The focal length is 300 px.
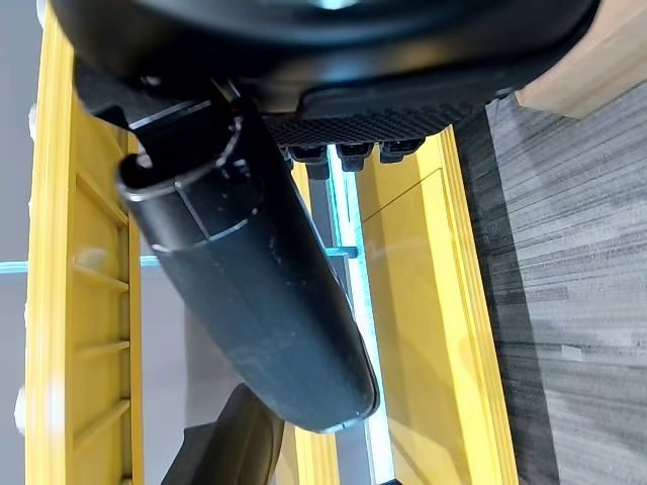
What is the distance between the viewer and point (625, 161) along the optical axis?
55.9 cm

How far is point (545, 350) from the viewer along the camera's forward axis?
2.349 ft

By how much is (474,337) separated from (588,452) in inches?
13.00

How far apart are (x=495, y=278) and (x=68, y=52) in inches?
41.48

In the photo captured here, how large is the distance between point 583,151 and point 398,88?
796 mm

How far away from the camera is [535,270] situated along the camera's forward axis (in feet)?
2.406

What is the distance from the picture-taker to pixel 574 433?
655 millimetres

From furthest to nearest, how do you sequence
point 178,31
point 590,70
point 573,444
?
point 573,444 → point 590,70 → point 178,31

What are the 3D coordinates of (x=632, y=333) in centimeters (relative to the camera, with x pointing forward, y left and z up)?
(55.8, -57.8, -15.3)

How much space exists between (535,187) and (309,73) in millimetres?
854

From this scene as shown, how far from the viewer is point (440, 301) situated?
0.750 m

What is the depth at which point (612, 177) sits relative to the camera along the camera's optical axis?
58.1 centimetres

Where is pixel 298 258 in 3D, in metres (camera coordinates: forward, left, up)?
(0.063, 0.005, -0.001)

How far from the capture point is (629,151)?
552mm

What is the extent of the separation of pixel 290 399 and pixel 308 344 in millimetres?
19

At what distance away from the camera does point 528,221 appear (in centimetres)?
74.5

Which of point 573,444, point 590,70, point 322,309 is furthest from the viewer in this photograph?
point 573,444

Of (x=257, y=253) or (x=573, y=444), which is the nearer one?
(x=257, y=253)

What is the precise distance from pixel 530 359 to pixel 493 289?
18.9 centimetres

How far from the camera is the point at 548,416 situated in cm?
70.9

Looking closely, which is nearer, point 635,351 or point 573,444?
point 635,351

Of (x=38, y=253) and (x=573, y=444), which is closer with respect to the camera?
(x=38, y=253)

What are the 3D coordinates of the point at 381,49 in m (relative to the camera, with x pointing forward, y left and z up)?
(0.047, -0.009, 0.032)
